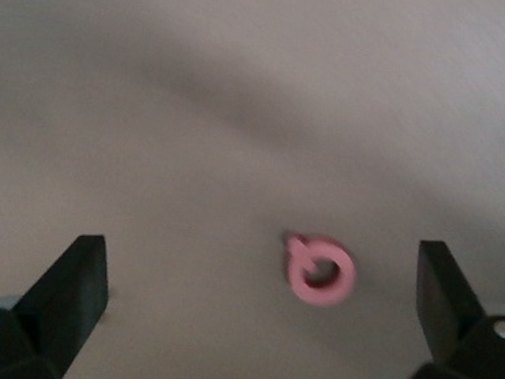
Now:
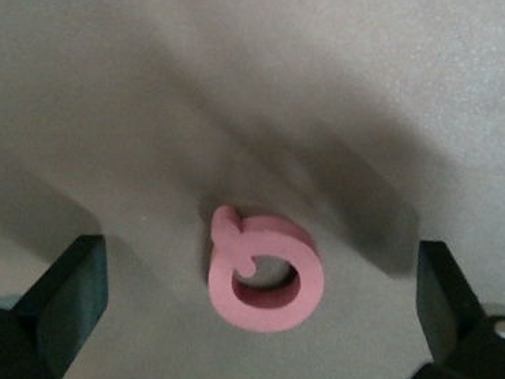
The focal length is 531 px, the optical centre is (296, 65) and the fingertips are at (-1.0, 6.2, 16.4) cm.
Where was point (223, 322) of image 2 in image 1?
[303, 303]
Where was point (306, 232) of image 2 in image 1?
[339, 240]
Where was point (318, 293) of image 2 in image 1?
[353, 274]
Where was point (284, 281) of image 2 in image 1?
[333, 271]
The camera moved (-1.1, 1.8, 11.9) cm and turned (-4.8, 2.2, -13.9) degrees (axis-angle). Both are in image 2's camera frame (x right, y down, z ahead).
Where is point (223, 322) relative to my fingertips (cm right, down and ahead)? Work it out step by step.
Same point in image 1: (303, 303)
Lens distortion: small
Without the rotation = (303, 303) rotated by (4.8, -2.2, 13.9) degrees = (233, 245)
Disparity in y = 245 − 322 = -77 px
Pixels from centre = 245 − 65 = 180 px
Depth = (focal length × move down − pixels from centre × move ahead) / disparity = (531 × 1.8 − 180 × 11.9) / (-77) = (955.8 − 2142) / (-77) = -1186.2 / (-77) = 15.4 cm
Right of the camera = (x − centre x) × depth / focal length = (223 − 296) × 15.4 / 531 = -2.1 cm
Down from the camera = (y − centre y) × depth / focal length = (322 − 65) × 15.4 / 531 = 7.5 cm
Offset = (right, down, depth) − fingertips = (-2.1, 7.5, 15.4) − (-1.0, 6.2, 16.4) = (-1.1, 1.3, -1.0) cm
Between the fingers? maybe
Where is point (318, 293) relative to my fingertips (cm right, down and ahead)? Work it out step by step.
Same point in image 1: (353, 274)
Lens distortion: small
Without the rotation = (353, 274) rotated by (4.8, -2.2, 13.9) degrees = (286, 229)
Disparity in y = 229 − 293 = -64 px
Pixels from centre = 229 − 65 = 164 px
Depth = (focal length × move down − pixels from centre × move ahead) / disparity = (531 × 1.8 − 164 × 11.9) / (-64) = (955.8 − 1951.6) / (-64) = -995.8 / (-64) = 15.6 cm
Right of the camera = (x − centre x) × depth / focal length = (318 − 296) × 15.6 / 531 = 0.6 cm
Down from the camera = (y − centre y) × depth / focal length = (293 − 65) × 15.6 / 531 = 6.7 cm
Offset = (right, down, depth) − fingertips = (0.6, 6.7, 15.6) − (-1.0, 6.2, 16.4) = (1.6, 0.5, -0.8) cm
Between the fingers? yes
